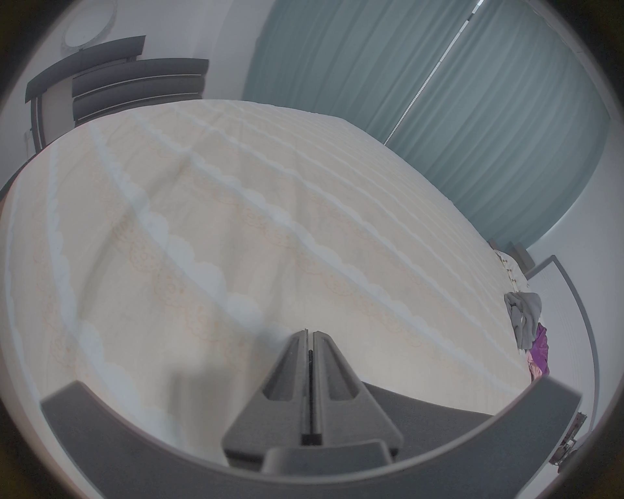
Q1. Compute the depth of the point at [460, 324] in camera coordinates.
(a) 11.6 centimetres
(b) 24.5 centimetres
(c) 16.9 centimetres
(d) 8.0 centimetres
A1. c

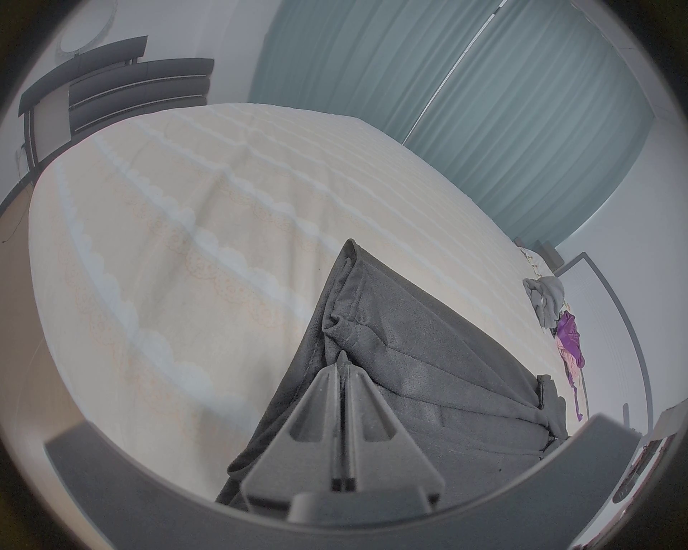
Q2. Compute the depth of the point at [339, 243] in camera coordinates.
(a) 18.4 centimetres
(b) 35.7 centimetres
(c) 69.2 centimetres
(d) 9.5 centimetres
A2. a

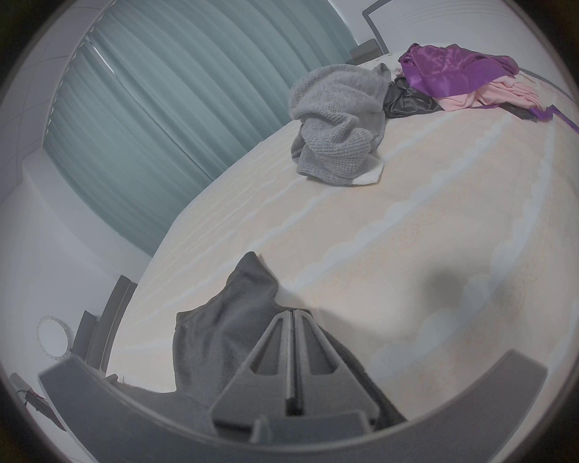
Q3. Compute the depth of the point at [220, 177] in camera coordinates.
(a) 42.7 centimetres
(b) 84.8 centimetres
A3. b

